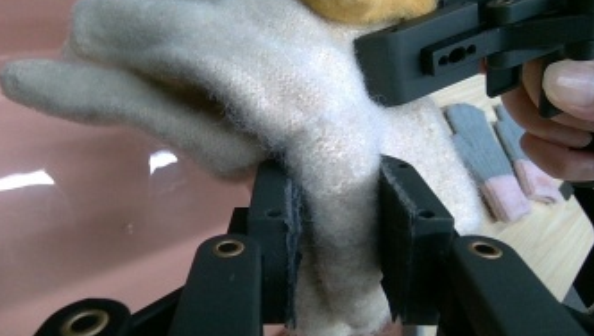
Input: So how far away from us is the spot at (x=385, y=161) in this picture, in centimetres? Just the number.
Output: 10
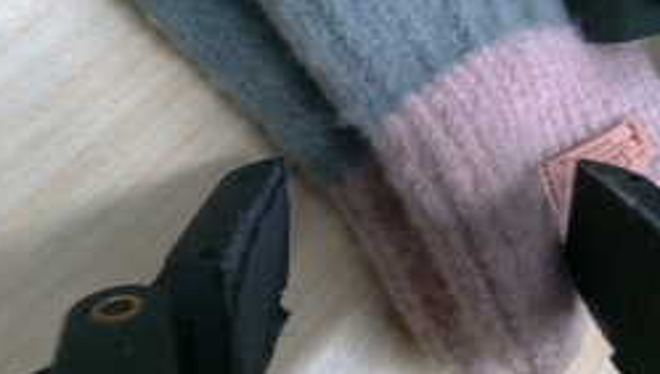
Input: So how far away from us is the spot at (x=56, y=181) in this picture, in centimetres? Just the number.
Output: 9
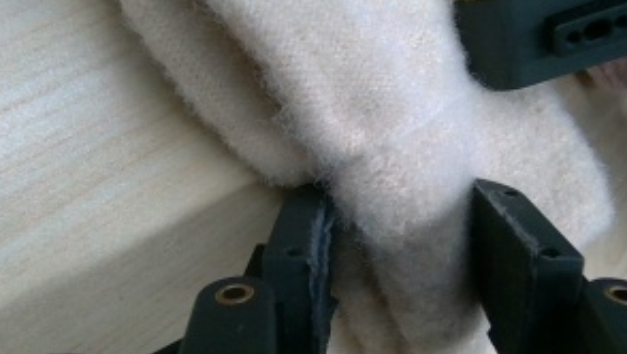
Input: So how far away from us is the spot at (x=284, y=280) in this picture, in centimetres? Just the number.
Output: 7
